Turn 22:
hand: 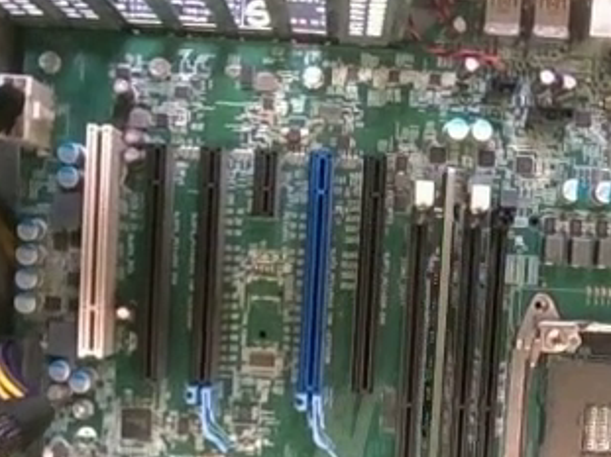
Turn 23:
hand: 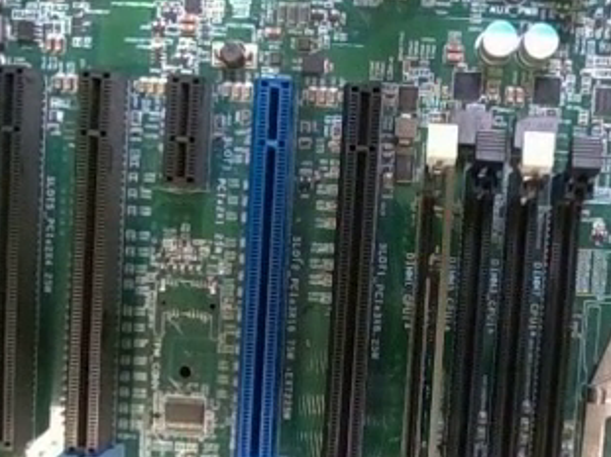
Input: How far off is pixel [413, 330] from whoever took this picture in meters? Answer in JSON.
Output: {"answer_m": 0.182}
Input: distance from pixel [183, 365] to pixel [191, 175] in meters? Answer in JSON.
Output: {"answer_m": 0.046}
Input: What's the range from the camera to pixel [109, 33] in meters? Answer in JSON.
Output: {"answer_m": 0.191}
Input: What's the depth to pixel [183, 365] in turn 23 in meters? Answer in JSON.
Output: {"answer_m": 0.187}
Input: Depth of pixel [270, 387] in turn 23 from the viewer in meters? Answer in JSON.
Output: {"answer_m": 0.176}
